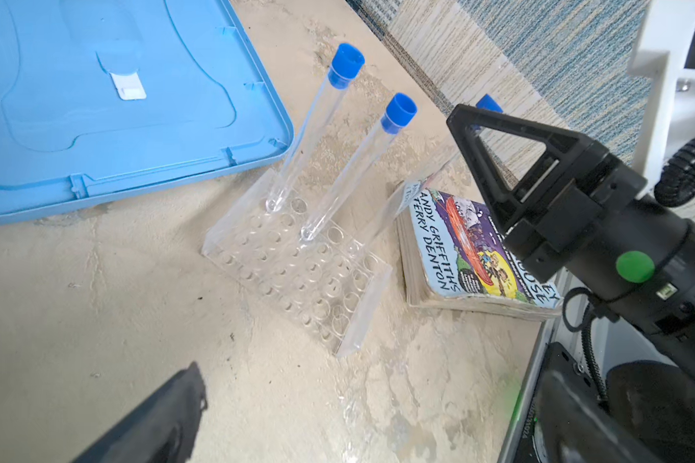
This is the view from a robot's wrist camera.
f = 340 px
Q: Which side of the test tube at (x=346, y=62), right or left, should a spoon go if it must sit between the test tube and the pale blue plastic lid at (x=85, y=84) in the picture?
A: left
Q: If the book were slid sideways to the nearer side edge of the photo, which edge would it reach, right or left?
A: right
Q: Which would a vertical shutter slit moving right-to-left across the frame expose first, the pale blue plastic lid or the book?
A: the book
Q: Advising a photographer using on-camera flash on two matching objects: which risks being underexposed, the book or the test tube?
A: the book
